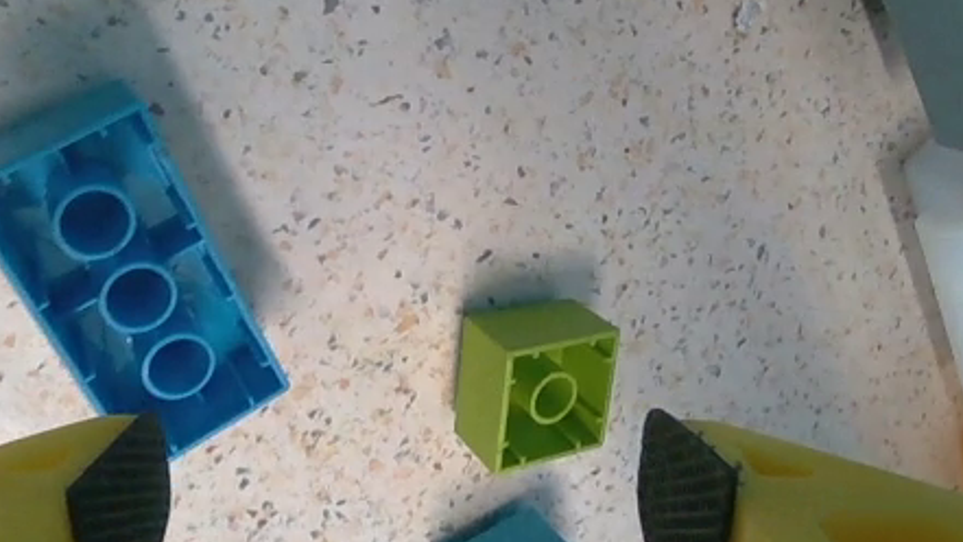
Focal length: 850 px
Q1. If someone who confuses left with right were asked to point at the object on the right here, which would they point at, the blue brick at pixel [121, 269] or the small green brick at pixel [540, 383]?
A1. the blue brick

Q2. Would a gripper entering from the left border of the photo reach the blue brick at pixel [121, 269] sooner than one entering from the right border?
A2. yes

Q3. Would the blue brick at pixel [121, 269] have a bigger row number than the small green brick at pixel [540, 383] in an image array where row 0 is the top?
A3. no

